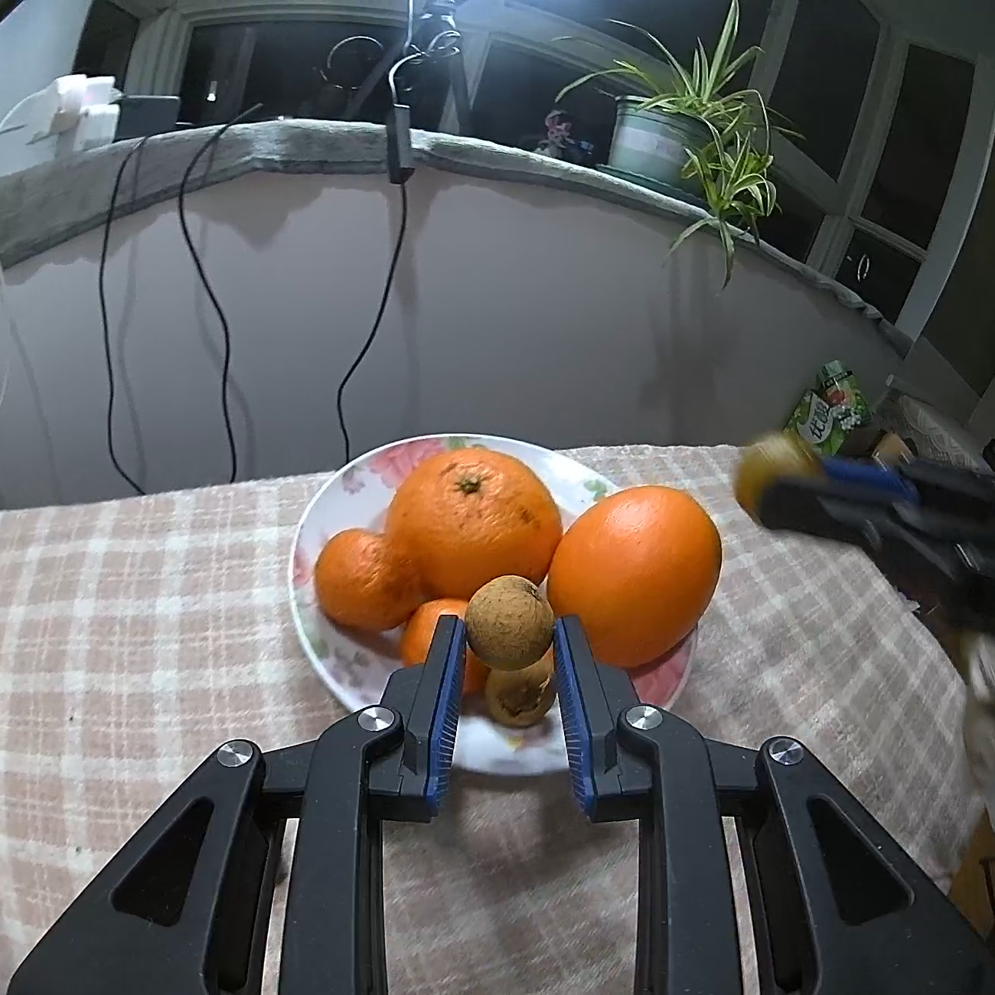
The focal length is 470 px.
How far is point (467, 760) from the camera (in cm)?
13.1
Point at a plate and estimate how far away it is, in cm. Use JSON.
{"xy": [355, 664], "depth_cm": 15.4}
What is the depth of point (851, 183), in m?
1.176
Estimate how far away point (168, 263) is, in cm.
25.9
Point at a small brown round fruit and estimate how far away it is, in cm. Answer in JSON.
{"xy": [508, 620], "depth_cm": 11.6}
